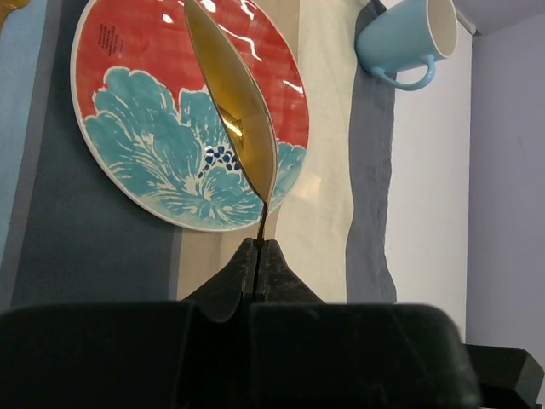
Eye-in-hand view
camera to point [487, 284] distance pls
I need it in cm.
68.5 cm
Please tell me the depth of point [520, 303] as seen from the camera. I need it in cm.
63.9 cm
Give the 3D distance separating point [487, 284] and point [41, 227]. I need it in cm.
77.1 cm
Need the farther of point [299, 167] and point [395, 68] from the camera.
point [395, 68]
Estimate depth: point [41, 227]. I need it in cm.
21.1 cm
